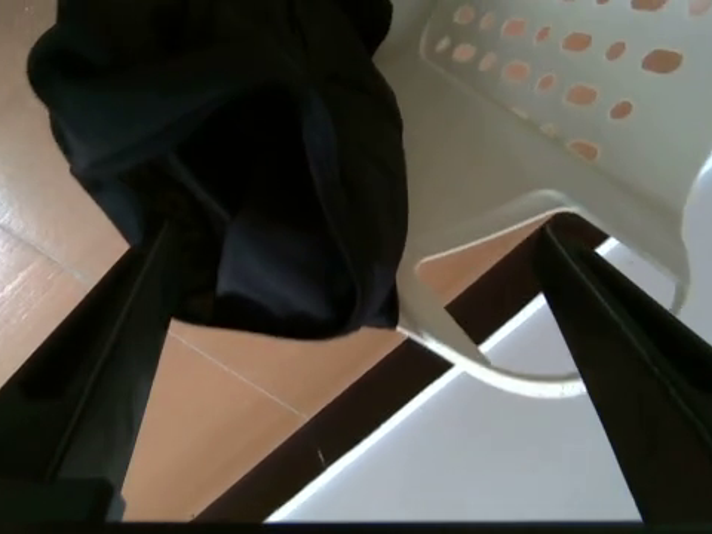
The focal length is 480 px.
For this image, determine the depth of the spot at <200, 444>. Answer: Around 69.7 centimetres.
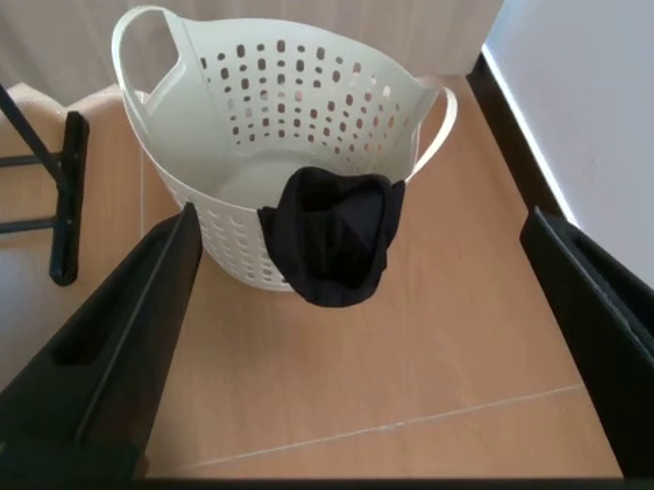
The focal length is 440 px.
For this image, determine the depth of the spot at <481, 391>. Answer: Around 76.6 centimetres.
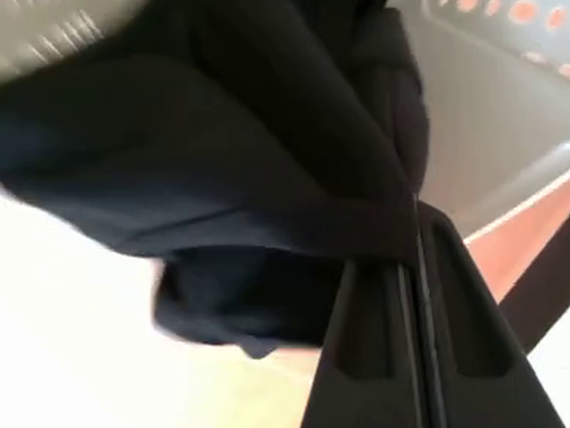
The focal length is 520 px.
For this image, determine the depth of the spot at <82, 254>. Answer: Around 54.0 centimetres.
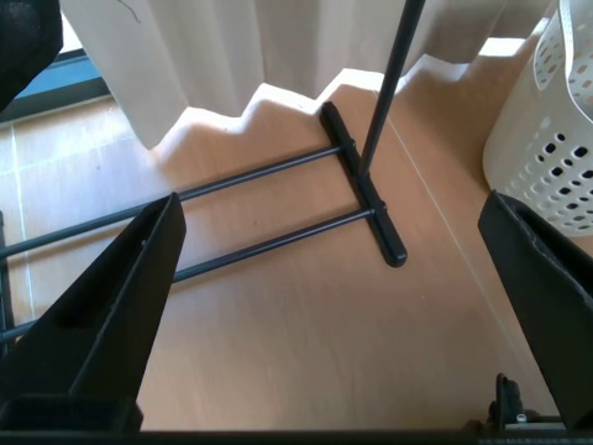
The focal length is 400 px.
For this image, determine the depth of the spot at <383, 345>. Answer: Around 75.1 centimetres.
